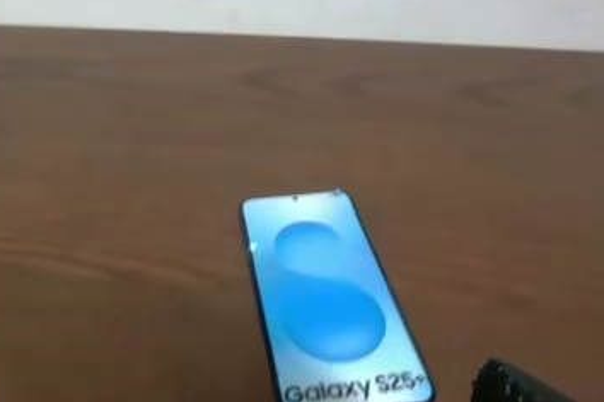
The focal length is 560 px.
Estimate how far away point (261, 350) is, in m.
0.287
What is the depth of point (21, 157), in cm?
41.8
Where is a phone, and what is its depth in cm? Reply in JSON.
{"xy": [350, 370], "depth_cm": 26.9}
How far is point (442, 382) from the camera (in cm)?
27.2
